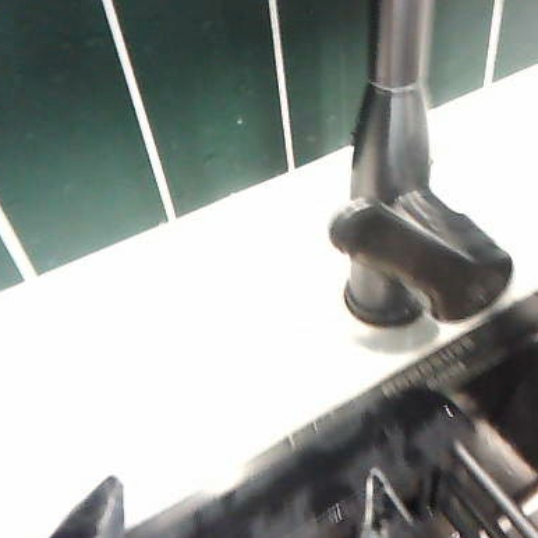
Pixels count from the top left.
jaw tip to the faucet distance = 15cm.
